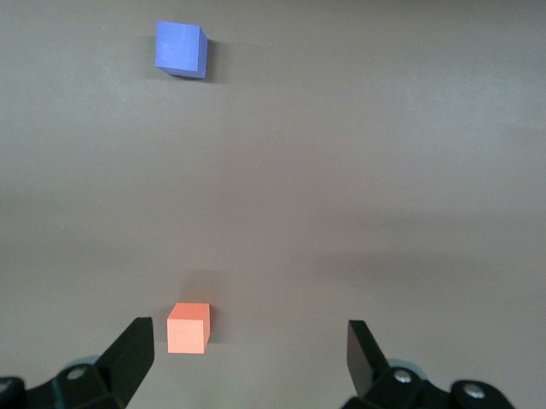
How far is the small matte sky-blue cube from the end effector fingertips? approximately 423 mm
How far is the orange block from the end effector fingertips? approximately 424 mm
